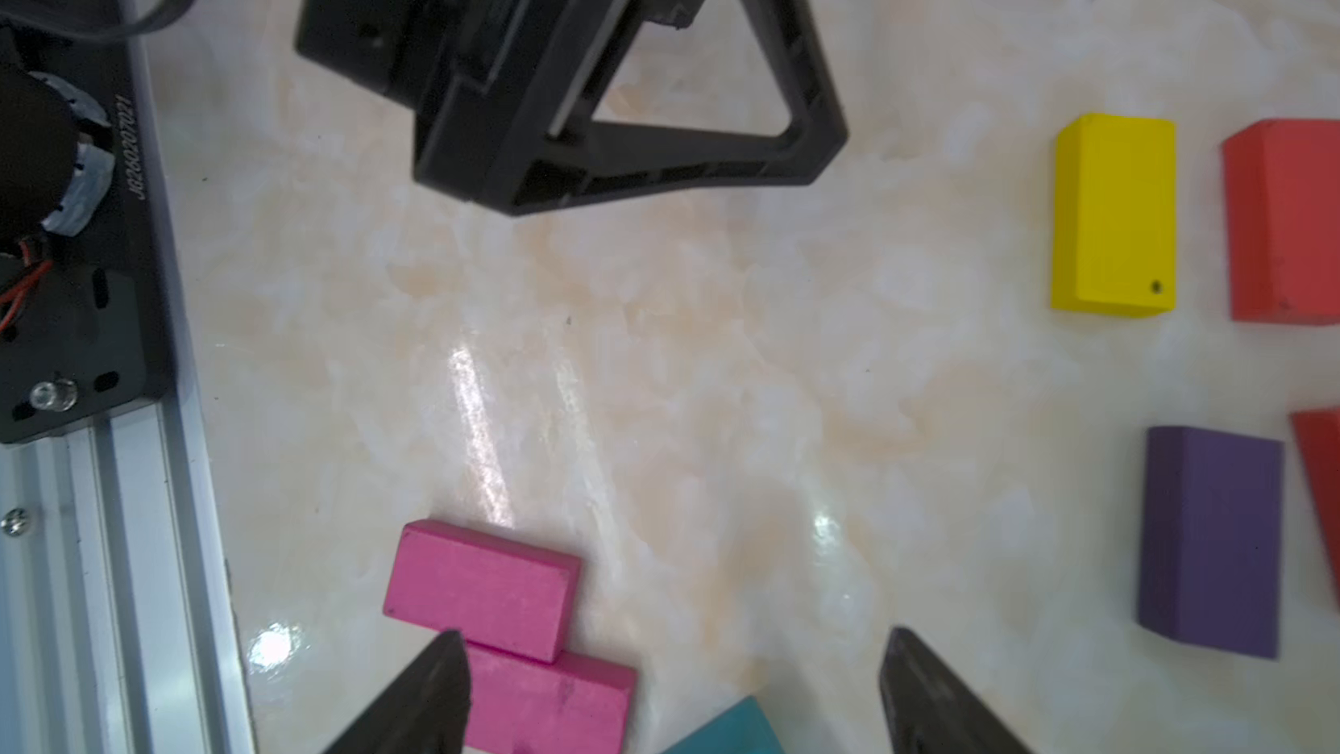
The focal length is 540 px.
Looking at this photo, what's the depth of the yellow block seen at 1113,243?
~7.1 inches
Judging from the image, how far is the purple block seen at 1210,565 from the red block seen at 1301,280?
~3.6 inches
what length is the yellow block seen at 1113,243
~2.5 inches
